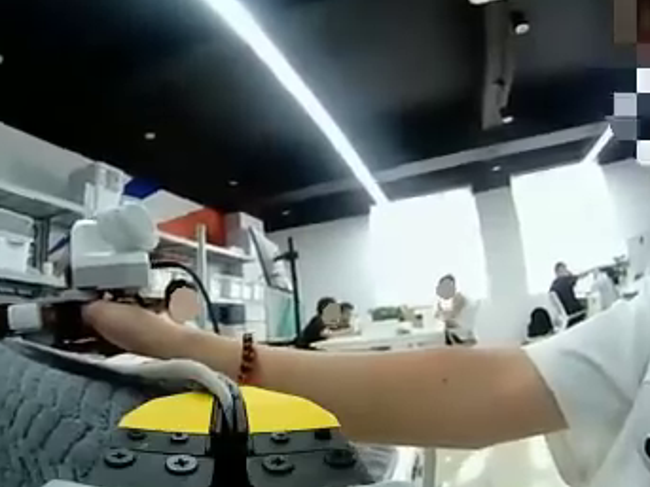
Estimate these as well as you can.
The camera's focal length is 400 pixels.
Between the point at (x=461, y=213) and the point at (x=163, y=406), which is further from where the shot was taken?
Options: the point at (x=461, y=213) | the point at (x=163, y=406)
the point at (x=461, y=213)
Find the depth of the point at (x=50, y=192).
Options: 0.41 m | 2.83 m | 0.78 m | 1.48 m
2.83 m
Quick one: the point at (x=465, y=71) or the point at (x=427, y=258), which is farther out from the camera?
Options: the point at (x=427, y=258) | the point at (x=465, y=71)
the point at (x=427, y=258)
How far does the camera sit from the point at (x=23, y=283)?
Options: 2.38 m | 1.41 m | 0.84 m
2.38 m
What's the distance from my viewpoint to the point at (x=279, y=262)?
Options: 1.14 m | 2.43 m
2.43 m
